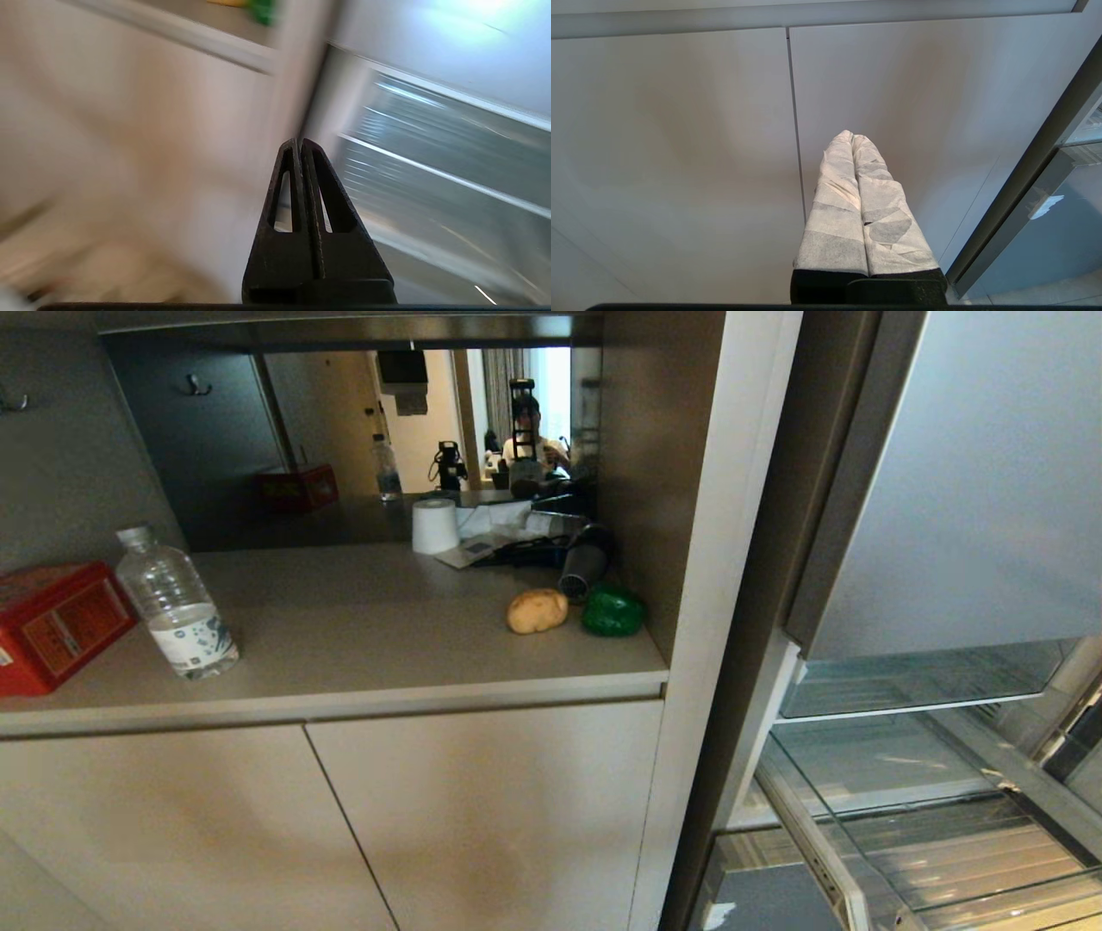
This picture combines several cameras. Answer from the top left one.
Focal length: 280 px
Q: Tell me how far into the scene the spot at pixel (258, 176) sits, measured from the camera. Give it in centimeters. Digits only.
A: 64
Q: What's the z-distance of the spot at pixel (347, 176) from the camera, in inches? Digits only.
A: 23
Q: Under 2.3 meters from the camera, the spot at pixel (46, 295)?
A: Yes
